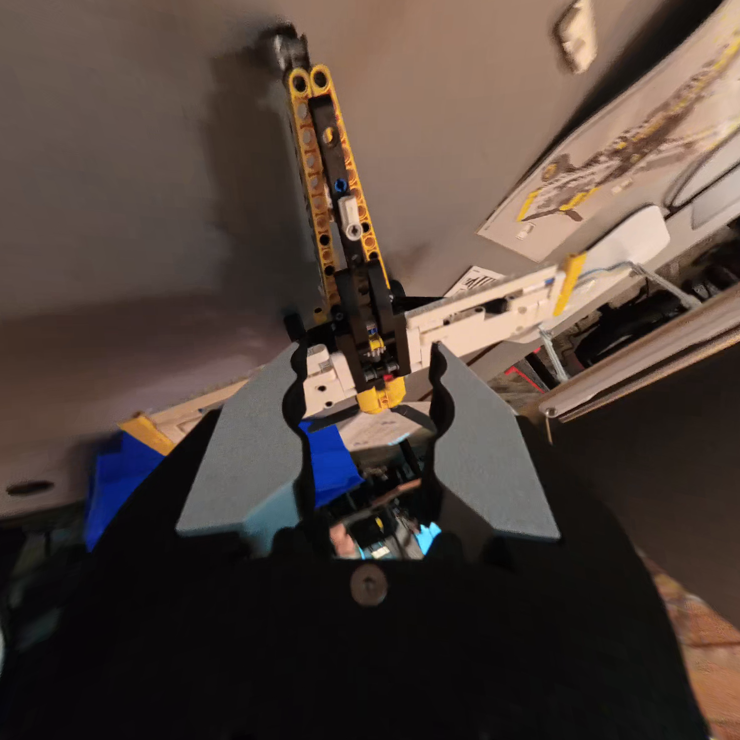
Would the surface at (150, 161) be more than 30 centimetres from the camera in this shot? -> no
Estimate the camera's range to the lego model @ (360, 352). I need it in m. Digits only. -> 0.177
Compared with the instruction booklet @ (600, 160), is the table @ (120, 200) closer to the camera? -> yes
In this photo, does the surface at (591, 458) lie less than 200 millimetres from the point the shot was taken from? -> no
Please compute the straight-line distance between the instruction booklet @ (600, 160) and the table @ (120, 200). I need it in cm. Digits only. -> 31.9
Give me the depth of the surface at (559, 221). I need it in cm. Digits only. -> 29.4
